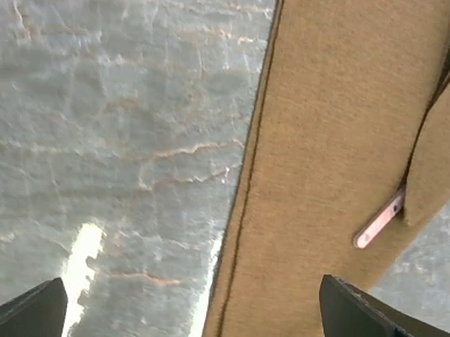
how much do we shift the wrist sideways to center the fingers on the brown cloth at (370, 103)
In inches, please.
6.3 inches right

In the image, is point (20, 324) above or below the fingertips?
below

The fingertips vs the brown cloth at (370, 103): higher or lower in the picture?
lower

